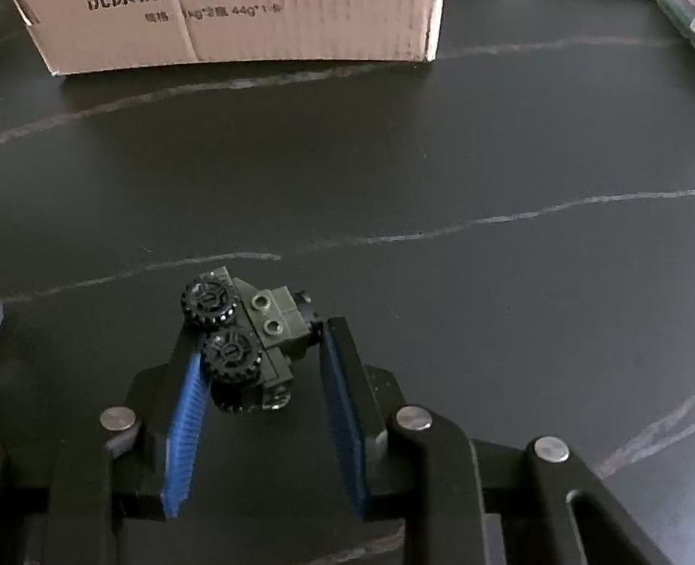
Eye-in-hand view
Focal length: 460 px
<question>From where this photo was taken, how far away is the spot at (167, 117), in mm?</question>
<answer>approx. 209 millimetres</answer>
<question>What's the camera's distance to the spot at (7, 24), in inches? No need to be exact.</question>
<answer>approx. 11 inches</answer>
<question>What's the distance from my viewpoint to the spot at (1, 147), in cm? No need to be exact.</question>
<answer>approx. 20 centimetres</answer>
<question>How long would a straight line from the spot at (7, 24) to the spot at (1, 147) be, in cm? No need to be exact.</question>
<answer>approx. 18 centimetres</answer>
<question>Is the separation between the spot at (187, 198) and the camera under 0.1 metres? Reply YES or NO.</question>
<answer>NO</answer>
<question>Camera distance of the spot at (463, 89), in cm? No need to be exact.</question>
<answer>approx. 22 centimetres</answer>
